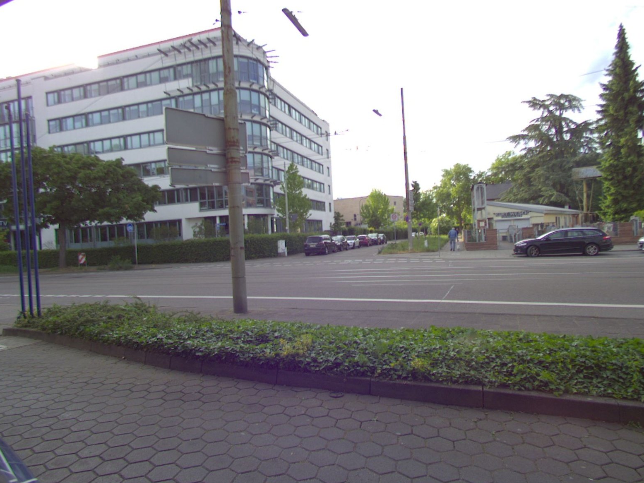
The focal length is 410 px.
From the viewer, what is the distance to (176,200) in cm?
4296

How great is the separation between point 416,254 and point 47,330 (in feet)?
81.8

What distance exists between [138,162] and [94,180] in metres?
15.4

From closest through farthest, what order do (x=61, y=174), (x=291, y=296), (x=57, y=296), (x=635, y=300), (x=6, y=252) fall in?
(x=635, y=300) < (x=291, y=296) < (x=57, y=296) < (x=61, y=174) < (x=6, y=252)

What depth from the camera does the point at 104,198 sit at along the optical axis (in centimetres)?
3111

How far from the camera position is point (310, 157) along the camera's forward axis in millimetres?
64667

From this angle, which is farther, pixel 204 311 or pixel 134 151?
pixel 134 151

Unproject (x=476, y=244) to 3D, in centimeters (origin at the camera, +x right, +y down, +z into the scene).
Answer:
(1064, 19, 2842)

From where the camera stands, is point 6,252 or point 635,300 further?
point 6,252

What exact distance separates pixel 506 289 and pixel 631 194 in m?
36.7

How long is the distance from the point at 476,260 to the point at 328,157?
179ft

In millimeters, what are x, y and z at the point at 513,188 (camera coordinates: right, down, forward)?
(34949, -9377, 75343)

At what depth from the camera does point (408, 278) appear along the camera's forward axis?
49.6 ft

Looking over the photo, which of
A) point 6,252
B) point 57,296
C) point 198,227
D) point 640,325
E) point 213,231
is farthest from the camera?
point 6,252

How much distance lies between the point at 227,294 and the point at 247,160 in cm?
520

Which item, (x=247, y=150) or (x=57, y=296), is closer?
(x=247, y=150)

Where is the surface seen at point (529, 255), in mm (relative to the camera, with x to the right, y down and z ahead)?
(11645, 742, 23233)

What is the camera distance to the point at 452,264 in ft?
68.3

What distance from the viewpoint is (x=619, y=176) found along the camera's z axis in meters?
38.9

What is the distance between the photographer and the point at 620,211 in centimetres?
3894

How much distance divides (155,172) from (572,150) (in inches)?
2828

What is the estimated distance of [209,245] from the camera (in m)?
32.2

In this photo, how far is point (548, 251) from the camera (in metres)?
22.9
